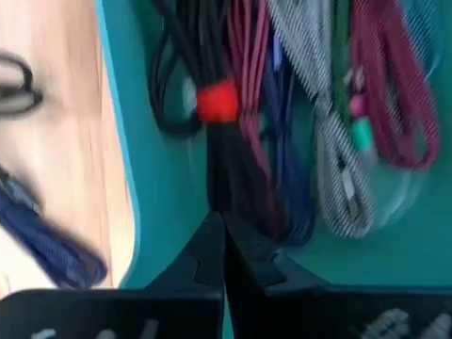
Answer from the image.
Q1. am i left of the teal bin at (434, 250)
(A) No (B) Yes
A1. B

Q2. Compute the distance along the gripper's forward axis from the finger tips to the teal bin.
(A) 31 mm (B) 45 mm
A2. B

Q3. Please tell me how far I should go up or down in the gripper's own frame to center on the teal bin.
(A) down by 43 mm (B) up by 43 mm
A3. A

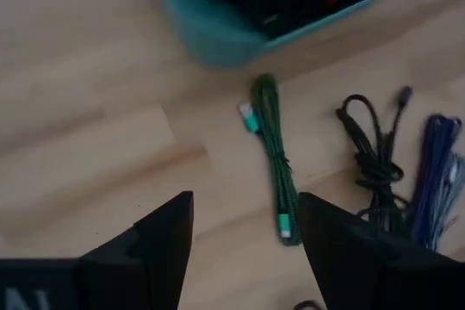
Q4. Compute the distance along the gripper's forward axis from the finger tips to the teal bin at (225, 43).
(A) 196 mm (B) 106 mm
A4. A

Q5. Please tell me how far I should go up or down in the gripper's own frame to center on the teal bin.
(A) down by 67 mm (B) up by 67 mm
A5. B

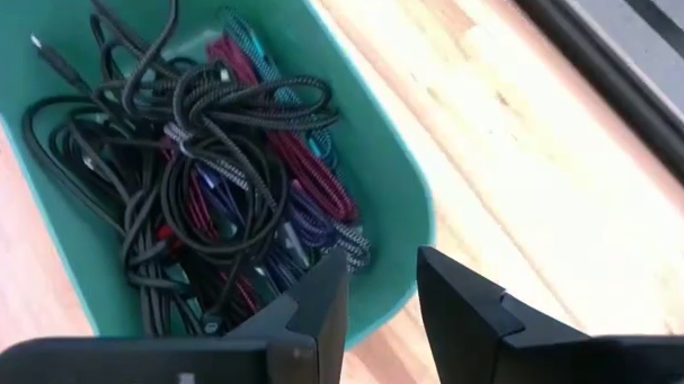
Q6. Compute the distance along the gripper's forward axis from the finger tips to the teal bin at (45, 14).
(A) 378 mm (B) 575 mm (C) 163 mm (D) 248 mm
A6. C

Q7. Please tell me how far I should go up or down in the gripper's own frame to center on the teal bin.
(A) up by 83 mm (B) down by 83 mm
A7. A

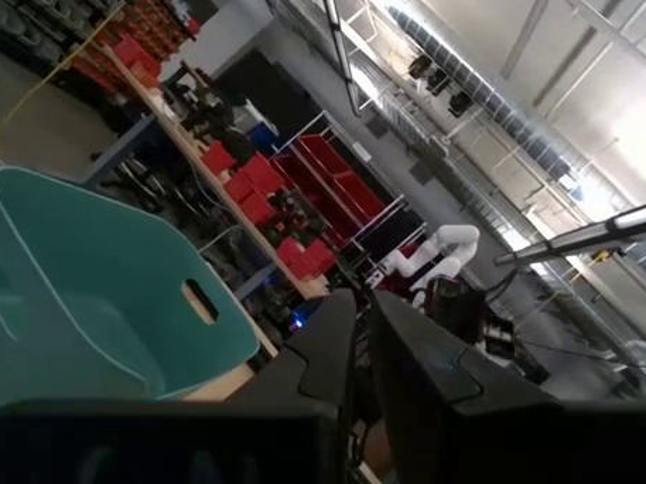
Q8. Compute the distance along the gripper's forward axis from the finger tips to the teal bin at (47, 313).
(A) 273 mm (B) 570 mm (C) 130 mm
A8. C

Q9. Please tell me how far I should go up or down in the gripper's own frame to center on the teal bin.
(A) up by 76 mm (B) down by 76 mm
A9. B

